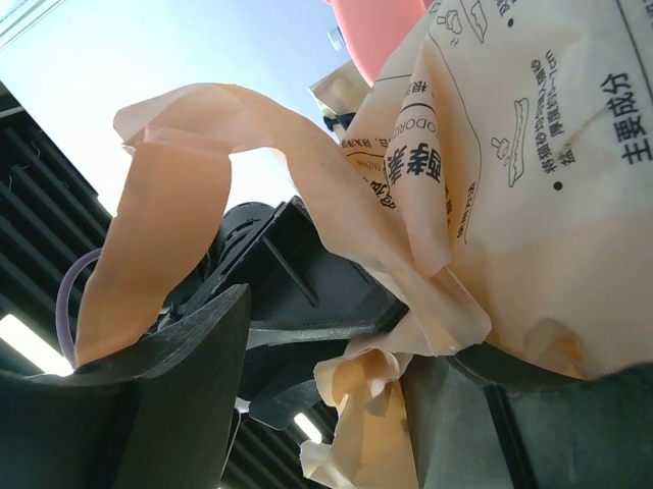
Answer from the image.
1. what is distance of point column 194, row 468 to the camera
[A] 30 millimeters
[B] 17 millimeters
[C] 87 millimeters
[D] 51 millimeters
[C] 87 millimeters
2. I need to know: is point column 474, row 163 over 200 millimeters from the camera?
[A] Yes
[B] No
[B] No
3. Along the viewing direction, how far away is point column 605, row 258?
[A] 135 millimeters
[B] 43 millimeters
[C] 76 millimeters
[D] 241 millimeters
[C] 76 millimeters
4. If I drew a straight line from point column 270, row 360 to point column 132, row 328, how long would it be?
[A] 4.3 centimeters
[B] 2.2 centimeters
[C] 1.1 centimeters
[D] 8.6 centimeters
[D] 8.6 centimeters
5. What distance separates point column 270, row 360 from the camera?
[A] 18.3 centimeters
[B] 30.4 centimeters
[A] 18.3 centimeters
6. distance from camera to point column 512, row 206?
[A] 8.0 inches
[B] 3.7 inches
[B] 3.7 inches
